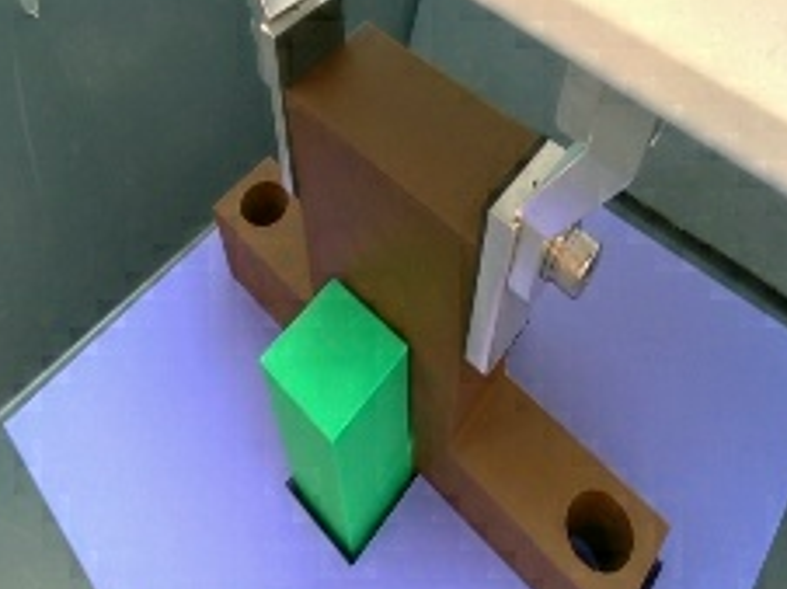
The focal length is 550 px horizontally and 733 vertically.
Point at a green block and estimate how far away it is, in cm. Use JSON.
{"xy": [336, 378], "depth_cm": 14.7}
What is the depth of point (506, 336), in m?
0.132
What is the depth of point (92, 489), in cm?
19.6
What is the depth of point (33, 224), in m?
0.265
